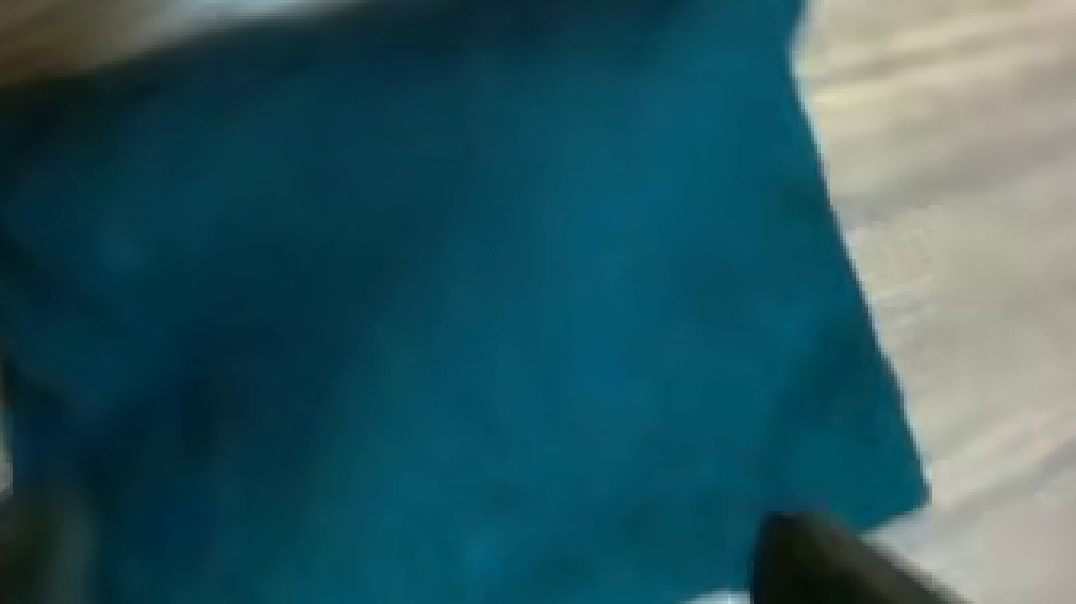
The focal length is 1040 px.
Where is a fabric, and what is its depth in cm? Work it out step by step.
Position in the image: (432, 330)
Edges: (10, 432), (833, 223)
Size in the image = √((833 − 10)² + (432 − 223)²) = 849 px
Actual size ≈ 20.8 cm
Depth = focal length × actual size / size in the image = 1040 × 20.8 / 849 = 25.5 cm
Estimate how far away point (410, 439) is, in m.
0.247
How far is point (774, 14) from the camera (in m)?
0.245
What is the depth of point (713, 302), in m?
0.261
